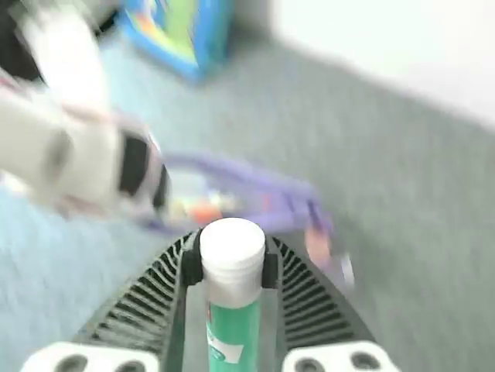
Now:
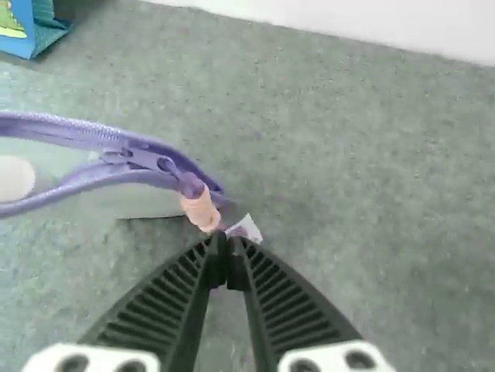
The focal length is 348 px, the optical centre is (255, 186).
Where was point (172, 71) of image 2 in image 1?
[311, 118]
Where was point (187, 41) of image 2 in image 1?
[330, 93]
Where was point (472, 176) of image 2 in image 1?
out of view
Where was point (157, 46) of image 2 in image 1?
[301, 92]
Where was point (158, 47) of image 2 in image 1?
[302, 93]
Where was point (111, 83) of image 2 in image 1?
[256, 117]
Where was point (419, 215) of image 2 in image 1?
out of view
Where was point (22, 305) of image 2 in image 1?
hidden
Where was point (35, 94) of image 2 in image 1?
[191, 112]
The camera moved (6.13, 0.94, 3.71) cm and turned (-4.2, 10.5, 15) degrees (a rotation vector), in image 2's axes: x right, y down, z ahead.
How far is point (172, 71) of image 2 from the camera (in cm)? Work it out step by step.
Same point in image 1: (311, 118)
Lens distortion: small
Without the rotation = (311, 118) rotated by (4.2, -10.5, -15) degrees = (225, 88)
Parallax in x = 225 - 172 = 53 px
Pixels from centre = 225 - 255 = -30 px
Depth = (focal length * move right - pixels from centre * move ahead) / parallax = (348 * 6.13 - (-30) * 3.71) / 53 = (2133.24 - (-111.3)) / 53 = 2244.54 / 53 = 42.3 cm
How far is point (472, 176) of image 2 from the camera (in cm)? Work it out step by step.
Same point in image 1: out of view, so can't triangulate
Depth: about 33.0 cm
